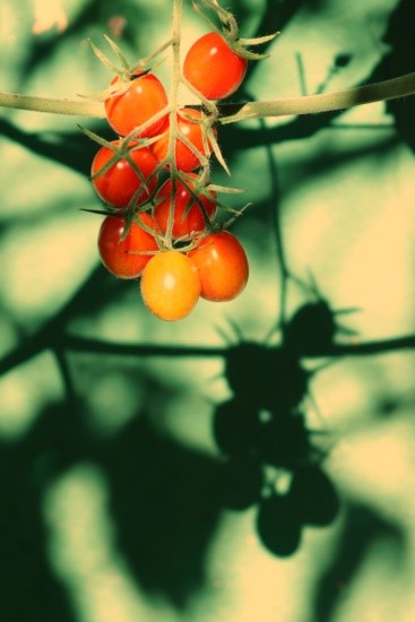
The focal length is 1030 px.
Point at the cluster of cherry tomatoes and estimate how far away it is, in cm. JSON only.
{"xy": [169, 186], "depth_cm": 39.9}
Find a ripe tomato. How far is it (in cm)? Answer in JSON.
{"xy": [170, 285], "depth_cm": 38.5}
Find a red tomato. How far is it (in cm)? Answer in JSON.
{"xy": [221, 266], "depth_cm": 39.6}
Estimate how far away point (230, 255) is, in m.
0.40
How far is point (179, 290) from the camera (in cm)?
38.8
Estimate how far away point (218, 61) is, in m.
0.39
